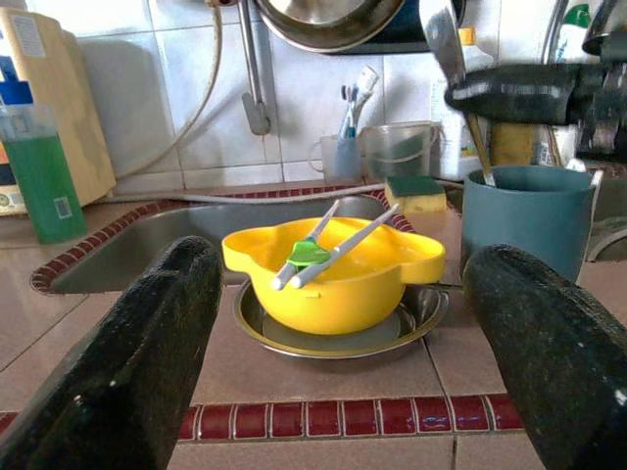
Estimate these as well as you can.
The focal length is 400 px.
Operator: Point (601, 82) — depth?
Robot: Point (601, 82) sits about 18.8 centimeters away.
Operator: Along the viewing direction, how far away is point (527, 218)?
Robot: Roughly 24.2 centimeters.
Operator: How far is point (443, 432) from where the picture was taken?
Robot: The depth is 20.7 centimeters.
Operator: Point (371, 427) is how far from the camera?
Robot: Its depth is about 21.0 centimeters.
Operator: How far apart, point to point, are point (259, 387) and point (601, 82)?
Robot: Around 24.4 centimeters.
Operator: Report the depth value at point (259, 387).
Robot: Point (259, 387) sits about 23.7 centimeters away.
